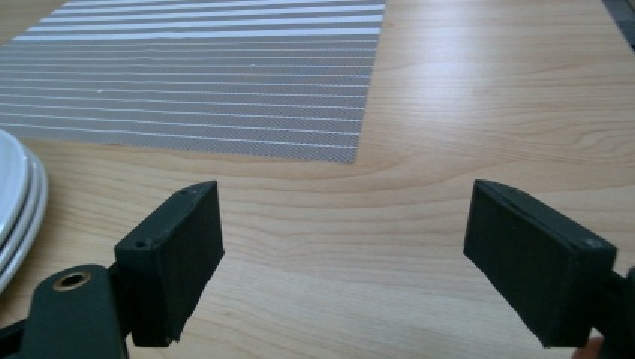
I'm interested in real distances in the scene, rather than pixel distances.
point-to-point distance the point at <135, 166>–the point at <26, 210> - 6.4 centimetres.
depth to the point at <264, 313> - 15.3 centimetres.
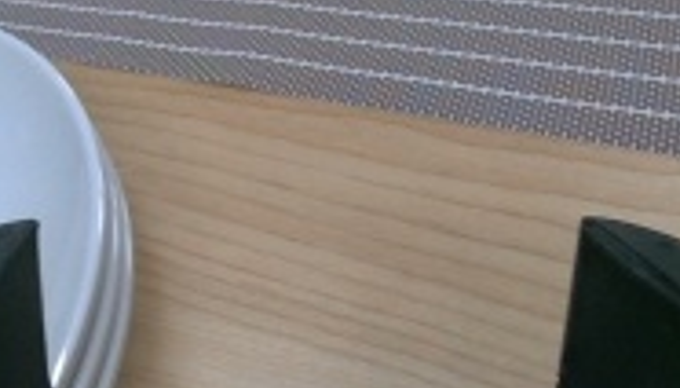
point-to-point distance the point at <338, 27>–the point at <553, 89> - 6.5 centimetres.
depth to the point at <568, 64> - 22.0 centimetres.
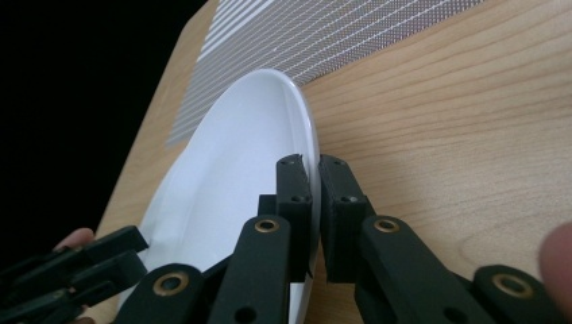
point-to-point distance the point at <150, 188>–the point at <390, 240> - 36.8 centimetres.
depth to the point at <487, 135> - 11.5 centimetres.
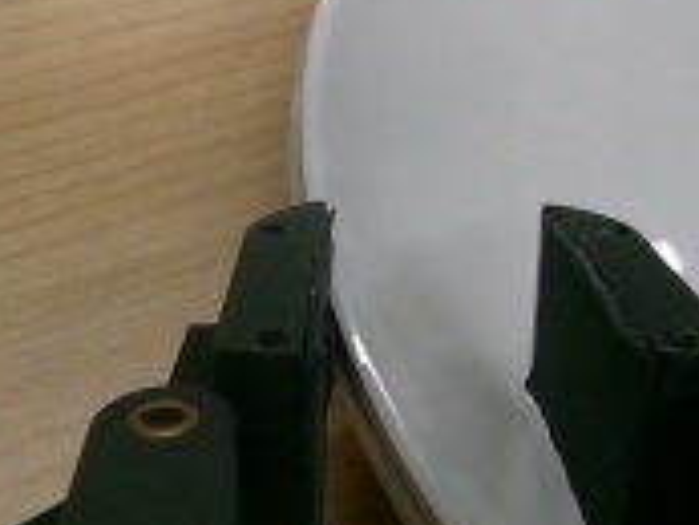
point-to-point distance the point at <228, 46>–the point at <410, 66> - 4.5 centimetres.
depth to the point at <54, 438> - 12.6 centimetres.
